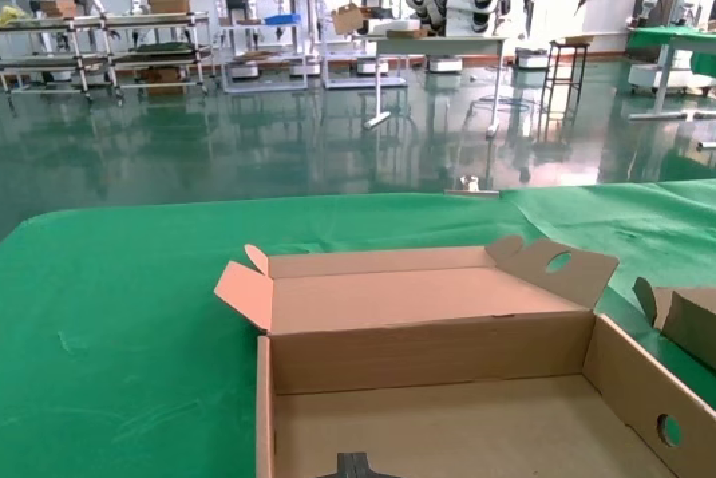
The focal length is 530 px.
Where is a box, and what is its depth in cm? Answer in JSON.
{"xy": [466, 366], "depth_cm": 38.7}
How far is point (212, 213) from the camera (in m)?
0.717
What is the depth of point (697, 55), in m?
3.314
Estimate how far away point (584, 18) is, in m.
5.091
